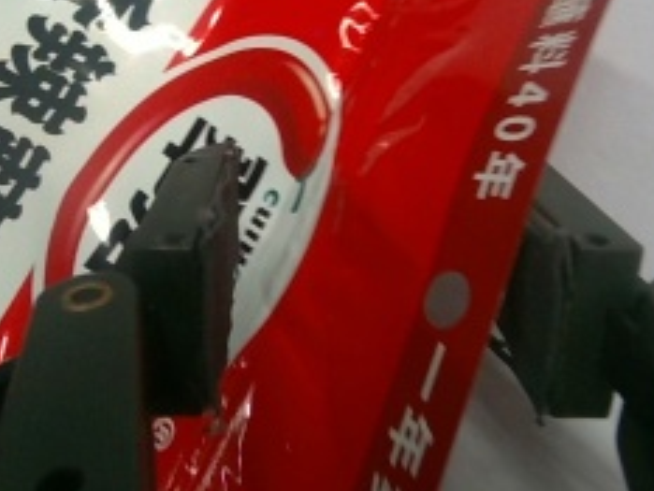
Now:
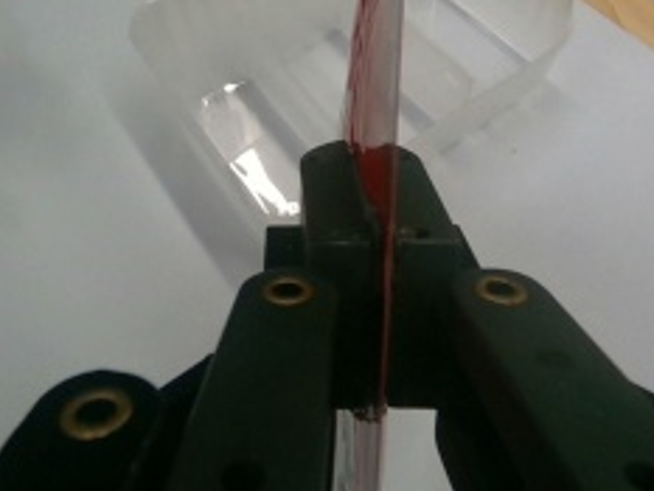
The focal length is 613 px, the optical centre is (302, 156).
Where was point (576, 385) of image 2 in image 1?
on the gripper
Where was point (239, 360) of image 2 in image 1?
on the gripper
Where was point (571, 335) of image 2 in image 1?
on the gripper
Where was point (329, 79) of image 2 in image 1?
out of view
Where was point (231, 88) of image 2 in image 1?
out of view
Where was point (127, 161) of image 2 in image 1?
out of view
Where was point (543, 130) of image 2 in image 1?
out of view
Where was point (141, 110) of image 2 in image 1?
out of view
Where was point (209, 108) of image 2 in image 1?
out of view
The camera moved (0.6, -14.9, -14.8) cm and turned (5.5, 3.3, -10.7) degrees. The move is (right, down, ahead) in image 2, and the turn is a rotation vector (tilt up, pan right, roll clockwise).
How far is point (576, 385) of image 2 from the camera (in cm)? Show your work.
Same point in image 1: it moves with the camera, so can't triangulate
Depth ≈ 5.6 cm
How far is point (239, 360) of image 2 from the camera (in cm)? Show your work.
Same point in image 1: it moves with the camera, so can't triangulate
Depth ≈ 6.1 cm
